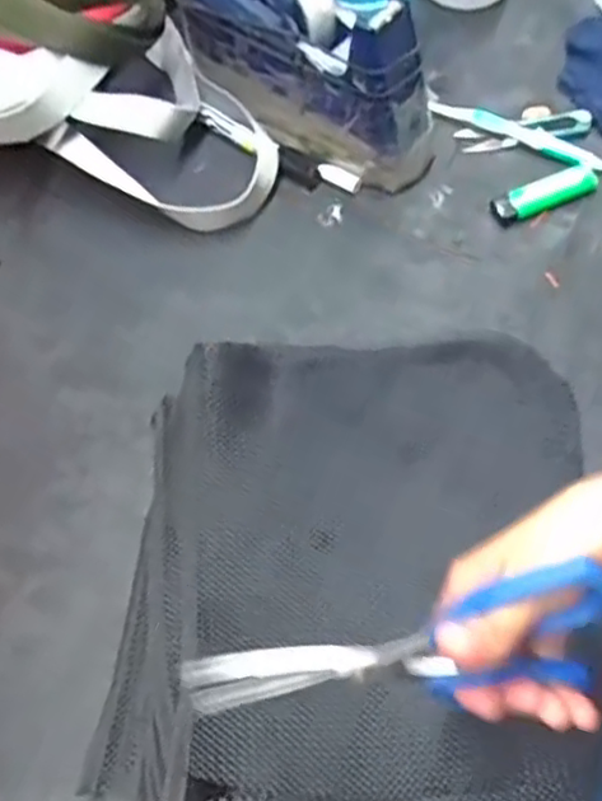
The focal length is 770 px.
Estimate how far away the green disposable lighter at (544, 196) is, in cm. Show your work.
Endpoints: (492, 216), (598, 173)
Physical size ≈ 8.5 cm
Size in the image = sqrt((598 - 492)^2 + (216 - 173)^2) = 114 px
Distance from the camera = focal length * physical size / size in the image = 770 * 8.5 / 114 = 57.4 cm
